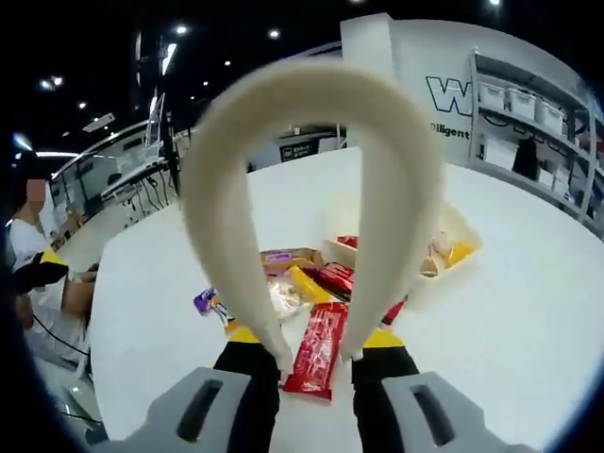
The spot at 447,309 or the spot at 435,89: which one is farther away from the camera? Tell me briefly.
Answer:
Farther: the spot at 435,89
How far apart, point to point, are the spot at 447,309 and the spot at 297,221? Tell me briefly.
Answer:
Approximately 243 millimeters.
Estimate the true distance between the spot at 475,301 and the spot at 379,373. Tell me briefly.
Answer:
Estimated: 178 millimeters.
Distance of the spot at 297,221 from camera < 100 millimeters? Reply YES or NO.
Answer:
NO
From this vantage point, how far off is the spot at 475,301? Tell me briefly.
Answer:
It's 152 millimeters away.
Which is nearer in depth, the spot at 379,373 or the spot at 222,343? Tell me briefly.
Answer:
The spot at 379,373, I think.
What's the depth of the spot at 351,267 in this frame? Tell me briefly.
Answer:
Estimated at 198 millimeters.
